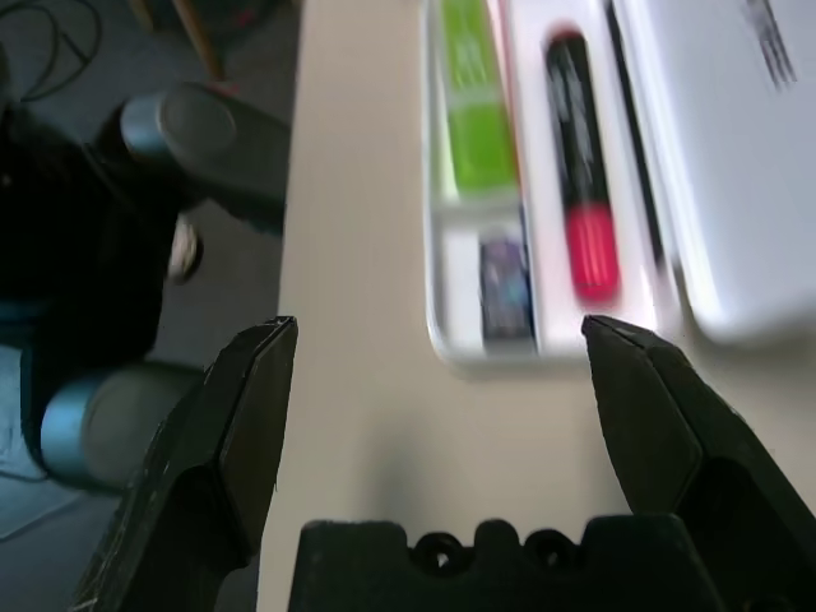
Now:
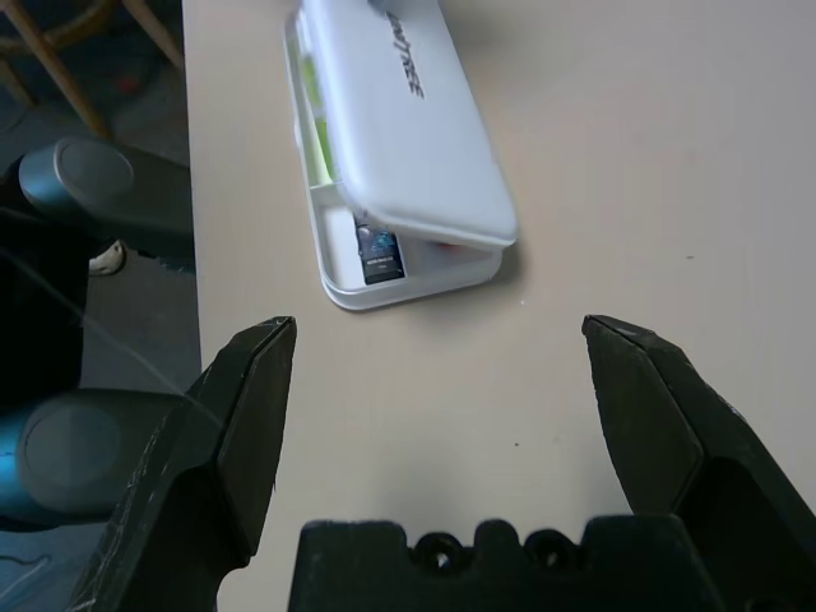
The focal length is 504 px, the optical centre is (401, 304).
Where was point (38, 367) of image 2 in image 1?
[116, 329]
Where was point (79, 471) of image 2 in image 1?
[141, 449]
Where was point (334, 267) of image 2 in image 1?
[445, 306]
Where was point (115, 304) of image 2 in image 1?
[205, 241]
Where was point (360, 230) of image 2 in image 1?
[486, 271]
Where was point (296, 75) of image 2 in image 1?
[431, 49]
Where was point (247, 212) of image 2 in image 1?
[351, 219]
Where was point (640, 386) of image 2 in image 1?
on the gripper
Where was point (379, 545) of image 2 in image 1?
on the gripper
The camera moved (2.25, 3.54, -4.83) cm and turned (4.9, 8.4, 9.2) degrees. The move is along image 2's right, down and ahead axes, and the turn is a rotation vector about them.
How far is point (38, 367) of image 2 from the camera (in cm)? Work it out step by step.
In image 1: (116, 329)
Lens distortion: small
Without the rotation = (116, 329) rotated by (-4.9, -8.4, -9.2) degrees = (17, 434)
Parallax in y = 434 - 367 = 67 px
Pixels from centre = 434 - 304 = 130 px
Depth = (focal length * move down - pixels from centre * move ahead) / parallax = (504 * 3.54 - 130 * (-4.83)) / 67 = (1784.16 - (-627.9)) / 67 = 2412.06 / 67 = 36.0 cm
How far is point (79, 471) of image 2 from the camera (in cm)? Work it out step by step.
In image 1: (141, 449)
Lens distortion: small
Without the rotation = (141, 449) rotated by (-4.9, -8.4, -9.2) degrees = (63, 565)
Parallax in y = 565 - 471 = 94 px
Pixels from centre = 565 - 304 = 261 px
Depth = (focal length * move down - pixels from centre * move ahead) / parallax = (504 * 3.54 - 261 * (-4.83)) / 94 = (1784.16 - (-1260.63)) / 94 = 3044.79 / 94 = 32.4 cm
